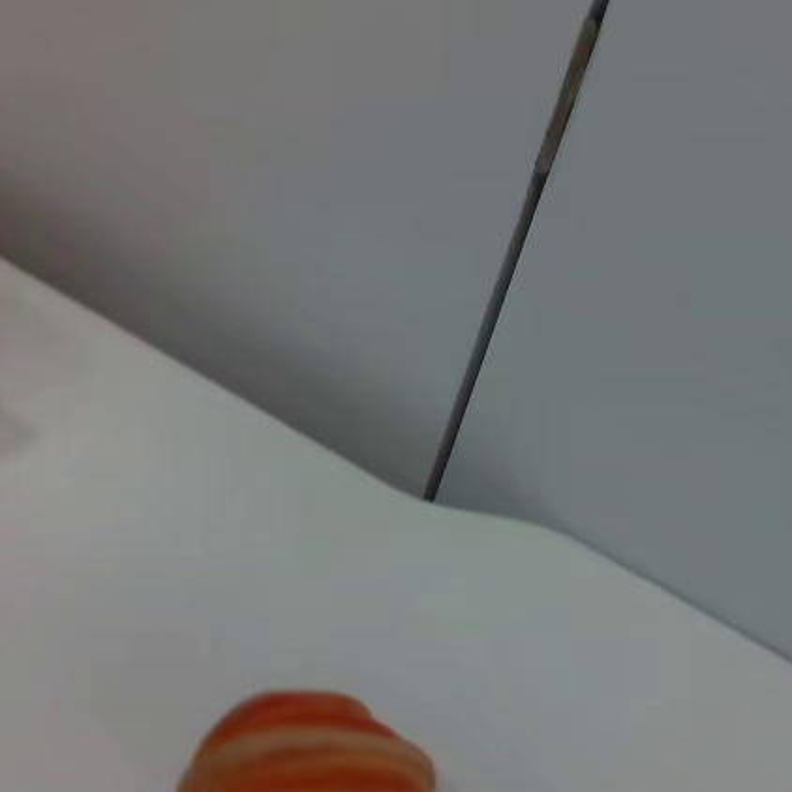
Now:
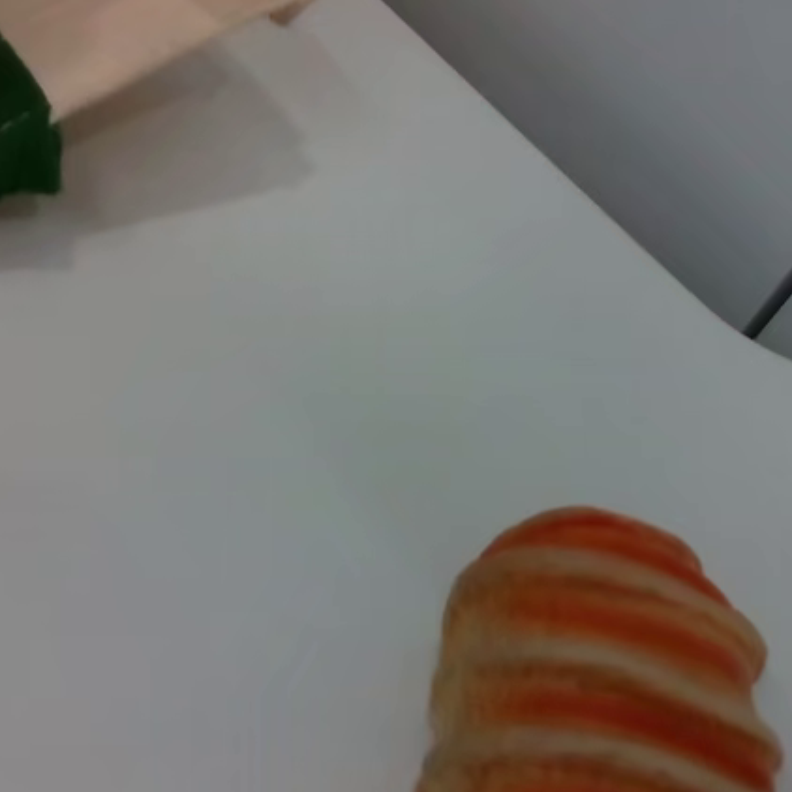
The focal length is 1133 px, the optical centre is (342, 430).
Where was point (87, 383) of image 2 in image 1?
out of view
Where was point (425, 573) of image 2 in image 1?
[182, 771]
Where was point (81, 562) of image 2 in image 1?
out of view
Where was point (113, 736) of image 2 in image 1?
out of view
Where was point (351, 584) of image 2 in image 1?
out of view
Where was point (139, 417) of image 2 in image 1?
out of view
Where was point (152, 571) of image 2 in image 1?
out of view
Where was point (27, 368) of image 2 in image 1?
out of view
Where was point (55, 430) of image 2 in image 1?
out of view
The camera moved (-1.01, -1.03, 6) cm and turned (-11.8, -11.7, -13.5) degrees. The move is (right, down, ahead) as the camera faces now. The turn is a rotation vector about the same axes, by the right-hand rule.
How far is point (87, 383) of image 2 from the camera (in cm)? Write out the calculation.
In image 1: out of view, so can't triangulate
Depth by eye ≈ 25.3 cm
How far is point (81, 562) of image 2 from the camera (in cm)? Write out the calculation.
In image 1: out of view, so can't triangulate
Depth by eye ≈ 22.7 cm
